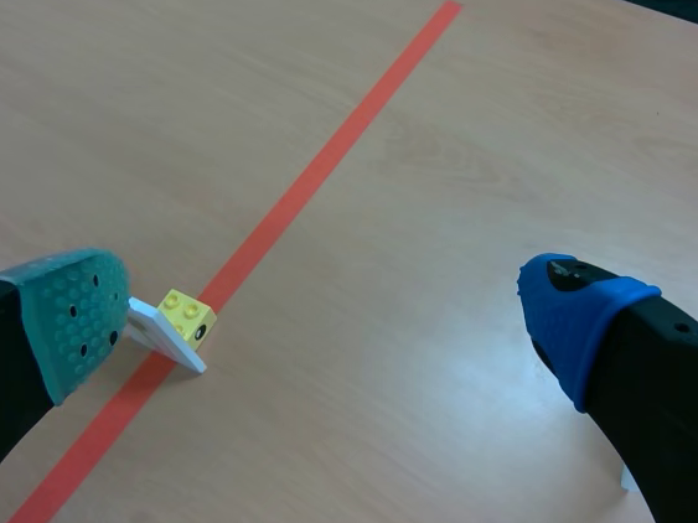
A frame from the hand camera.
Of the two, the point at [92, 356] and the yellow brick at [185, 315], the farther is the yellow brick at [185, 315].
